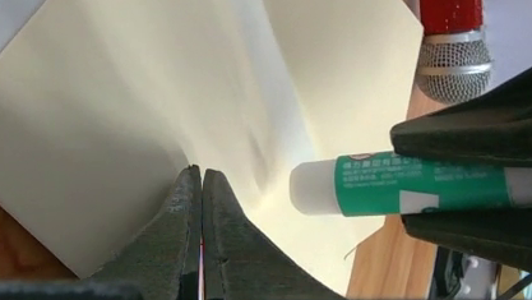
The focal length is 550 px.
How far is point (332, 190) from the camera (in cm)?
17.1
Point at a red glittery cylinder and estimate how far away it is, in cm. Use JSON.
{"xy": [454, 13], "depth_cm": 35.7}
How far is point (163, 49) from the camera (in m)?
0.14
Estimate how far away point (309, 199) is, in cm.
17.7
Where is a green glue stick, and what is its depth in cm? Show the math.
Pixel: (383, 183)
Opposite edges: (425, 160), (427, 211)
Span in pixels = sqrt((427 - 425)**2 + (211 - 160)**2) = 51 px
Actual span ~ 1.5 cm
Distance from the camera = focal length * actual span / span in pixels = 550 * 1.5 / 51 = 16.2 cm
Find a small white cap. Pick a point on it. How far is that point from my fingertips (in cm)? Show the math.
Where the fingertips would meet: at (202, 179), depth ~ 14.9 cm
Small white cap: at (311, 187), depth ~ 17.6 cm
Forward = object depth - fingertip depth = 17.6 - 14.9 = 2.7 cm
Right of the fingertips ~ 3.5 cm
Down from the fingertips ~ 0.5 cm
Distance = sqrt(forward**2 + right**2 + down**2) = sqrt(2.7**2 + 3.5**2 + 0.5**2) = 4.4 cm
